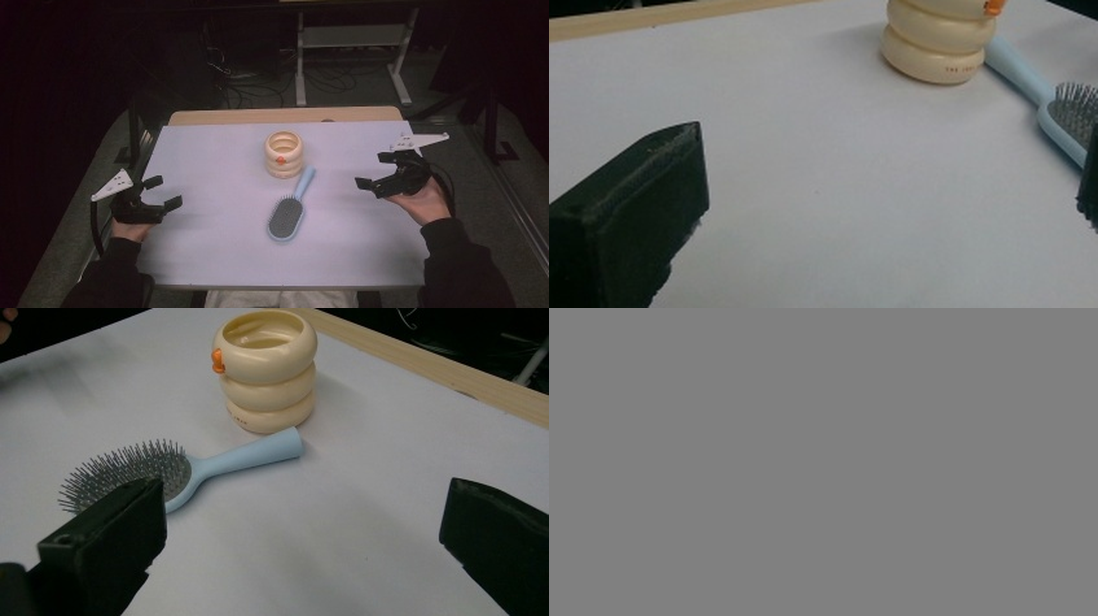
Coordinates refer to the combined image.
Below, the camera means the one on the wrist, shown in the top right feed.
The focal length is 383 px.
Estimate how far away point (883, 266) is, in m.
0.20
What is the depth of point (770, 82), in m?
0.32
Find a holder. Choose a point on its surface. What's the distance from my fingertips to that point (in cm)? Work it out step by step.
Where the fingertips would meet: pixel (891, 136), depth ≈ 11.4 cm
Holder: pixel (944, 20), depth ≈ 31.8 cm
Forward = object depth - fingertip depth = 31.8 - 11.4 = 20.4 cm
Right of the fingertips ≈ 6.1 cm
Down from the fingertips ≈ -8.3 cm
Straight-line distance = sqrt(forward^2 + right^2 + down^2) = sqrt(20.4^2 + 6.1^2 + (-8.3)^2) = 22.9 cm
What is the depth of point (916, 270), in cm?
19.7
